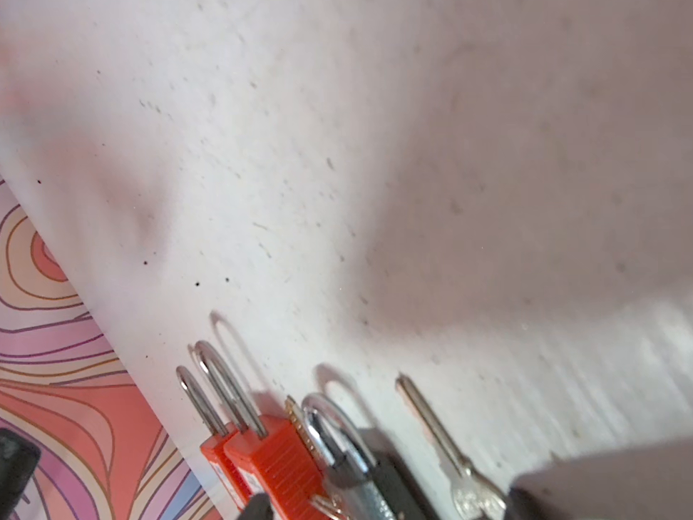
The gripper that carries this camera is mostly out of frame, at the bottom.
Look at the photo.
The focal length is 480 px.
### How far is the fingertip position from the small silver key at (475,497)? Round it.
Roughly 1 inch.

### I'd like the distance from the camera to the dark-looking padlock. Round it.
Roughly 5 inches.

